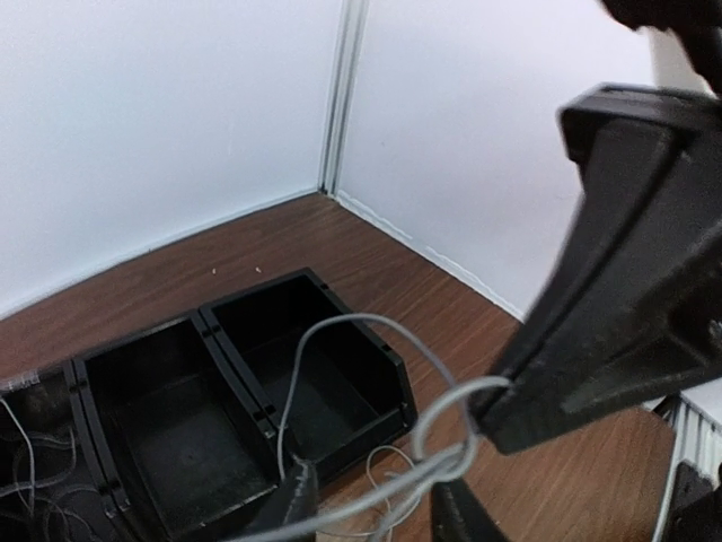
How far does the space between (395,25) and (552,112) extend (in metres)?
0.28

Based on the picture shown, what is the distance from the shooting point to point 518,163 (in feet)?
1.54

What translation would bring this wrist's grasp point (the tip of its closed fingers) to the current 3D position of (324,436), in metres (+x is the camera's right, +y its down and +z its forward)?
(-0.043, 0.086, 0.228)

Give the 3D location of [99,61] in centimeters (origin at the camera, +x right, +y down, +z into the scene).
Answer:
(-31.4, -25.6, 31.2)

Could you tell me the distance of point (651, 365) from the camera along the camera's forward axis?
0.240 ft

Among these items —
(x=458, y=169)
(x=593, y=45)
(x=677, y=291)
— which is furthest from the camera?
(x=458, y=169)

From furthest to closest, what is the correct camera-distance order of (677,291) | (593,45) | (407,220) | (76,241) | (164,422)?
(407,220) > (76,241) > (593,45) > (164,422) > (677,291)

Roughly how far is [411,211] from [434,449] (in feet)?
1.33

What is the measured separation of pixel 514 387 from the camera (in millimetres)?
68

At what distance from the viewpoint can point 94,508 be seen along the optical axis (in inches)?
8.44

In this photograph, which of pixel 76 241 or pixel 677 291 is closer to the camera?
pixel 677 291

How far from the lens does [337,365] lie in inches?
14.88

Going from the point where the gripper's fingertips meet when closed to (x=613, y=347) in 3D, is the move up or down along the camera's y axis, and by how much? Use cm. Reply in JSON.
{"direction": "up", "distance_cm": 4.1}

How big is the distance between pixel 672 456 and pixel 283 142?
2.448 ft

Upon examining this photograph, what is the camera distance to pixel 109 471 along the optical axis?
183 millimetres

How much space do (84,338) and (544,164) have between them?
600mm

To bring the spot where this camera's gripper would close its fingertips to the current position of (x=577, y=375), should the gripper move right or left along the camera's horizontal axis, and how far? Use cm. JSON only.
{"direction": "right", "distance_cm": 3.8}

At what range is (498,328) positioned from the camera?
0.48m

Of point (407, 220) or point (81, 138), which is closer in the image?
point (81, 138)

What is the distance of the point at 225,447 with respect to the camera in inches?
11.50

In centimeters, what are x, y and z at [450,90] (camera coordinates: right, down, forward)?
(11.5, -27.5, 49.2)

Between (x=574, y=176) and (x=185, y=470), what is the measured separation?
0.53 metres

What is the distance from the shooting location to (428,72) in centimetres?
50.2

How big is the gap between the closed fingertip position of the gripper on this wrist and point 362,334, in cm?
23.2

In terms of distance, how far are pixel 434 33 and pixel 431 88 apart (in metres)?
0.09

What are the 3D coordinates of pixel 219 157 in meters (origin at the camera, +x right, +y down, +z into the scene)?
(-0.229, -0.188, 0.523)

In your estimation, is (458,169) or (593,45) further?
(458,169)
